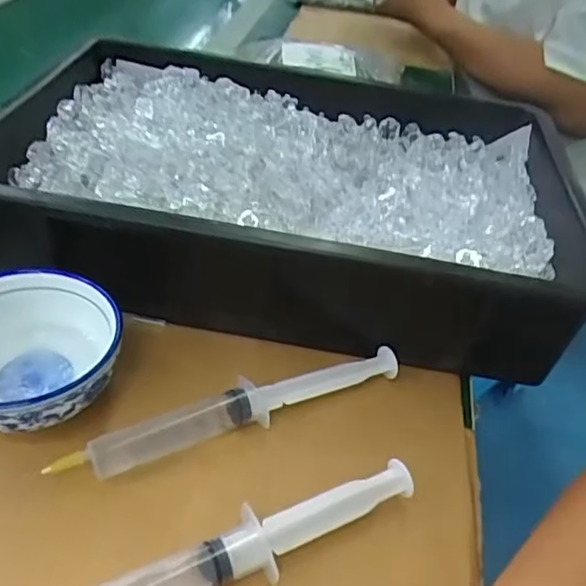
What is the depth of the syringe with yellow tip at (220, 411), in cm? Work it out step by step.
Endpoints: (43, 469), (395, 357)
Physical span ≈ 21.2 cm
Span in pixels = √((395 − 43)² + (469 − 357)²) = 369 px
Focal length ≈ 590 px
Depth = focal length × physical span / span in pixels = 590 × 21.2 / 369 = 33.9 cm
